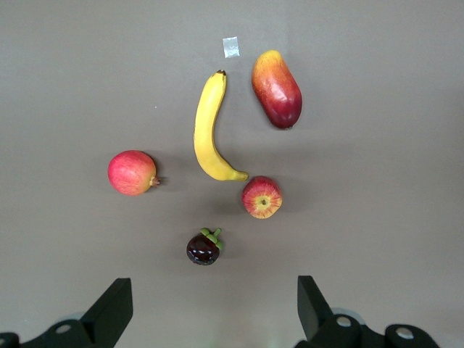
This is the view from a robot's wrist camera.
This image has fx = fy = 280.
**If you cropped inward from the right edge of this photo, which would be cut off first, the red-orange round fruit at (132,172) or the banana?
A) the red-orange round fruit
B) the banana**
B) the banana

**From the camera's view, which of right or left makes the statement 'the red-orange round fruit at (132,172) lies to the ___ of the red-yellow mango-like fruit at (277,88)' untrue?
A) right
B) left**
A) right

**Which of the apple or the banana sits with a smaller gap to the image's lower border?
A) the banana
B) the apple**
B) the apple

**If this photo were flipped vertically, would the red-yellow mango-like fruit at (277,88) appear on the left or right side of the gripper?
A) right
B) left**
A) right

